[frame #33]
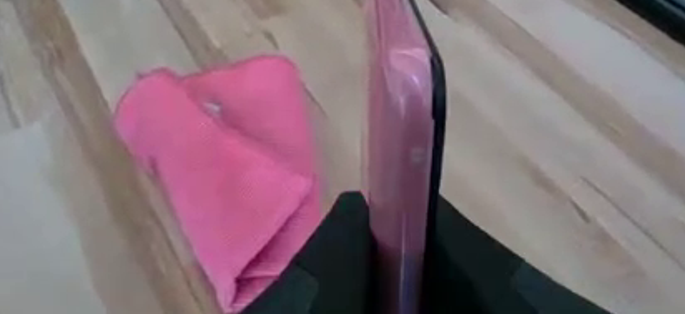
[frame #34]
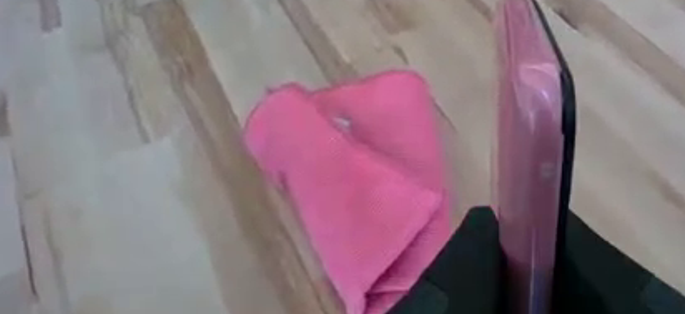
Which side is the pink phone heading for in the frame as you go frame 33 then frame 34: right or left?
right
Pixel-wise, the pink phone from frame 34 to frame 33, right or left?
left
